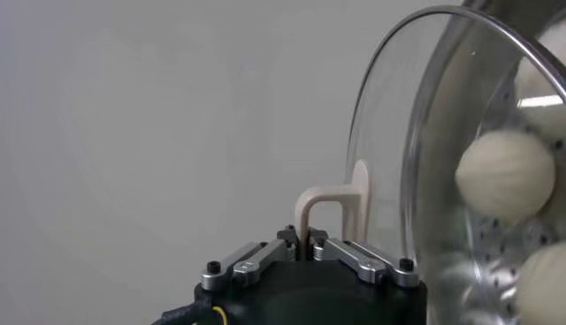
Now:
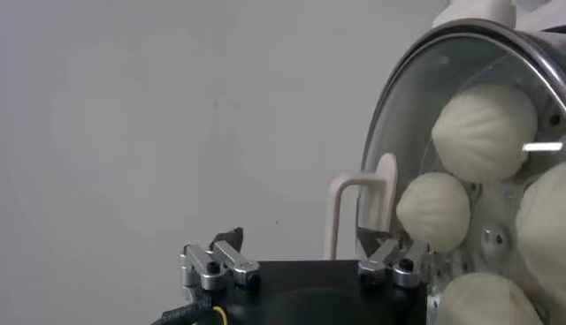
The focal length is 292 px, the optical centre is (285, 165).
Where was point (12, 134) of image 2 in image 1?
[41, 101]
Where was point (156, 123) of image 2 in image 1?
[183, 86]
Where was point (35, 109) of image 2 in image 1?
[61, 74]
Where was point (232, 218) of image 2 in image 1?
[262, 187]
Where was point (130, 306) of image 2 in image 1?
[160, 275]
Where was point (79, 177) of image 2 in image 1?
[106, 145]
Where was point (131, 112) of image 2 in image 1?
[156, 76]
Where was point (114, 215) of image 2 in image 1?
[142, 183]
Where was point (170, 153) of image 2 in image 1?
[197, 118]
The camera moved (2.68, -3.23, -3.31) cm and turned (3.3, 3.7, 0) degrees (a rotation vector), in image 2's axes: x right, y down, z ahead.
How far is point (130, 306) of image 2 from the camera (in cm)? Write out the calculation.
Same point in image 1: (160, 275)
Lens distortion: small
Without the rotation = (160, 275) rotated by (-3.3, -3.7, 0) degrees = (134, 298)
Parallax in y = 298 - 306 = -8 px, too small to triangulate
Depth ~ 55.8 cm
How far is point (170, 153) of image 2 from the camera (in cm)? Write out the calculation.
Same point in image 1: (197, 118)
Lens distortion: small
Without the rotation = (197, 118) rotated by (-3.3, -3.7, 0) degrees = (177, 134)
Parallax in y = 134 - 153 = -19 px
Pixels from centre = 134 - 165 = -31 px
Depth = (focal length * move down - pixels from centre * move ahead) / parallax = (292 * (-3.23) - (-31) * (-3.31)) / (-19) = (-943.16 - 102.61) / (-19) = -1045.77 / (-19) = 55.0 cm
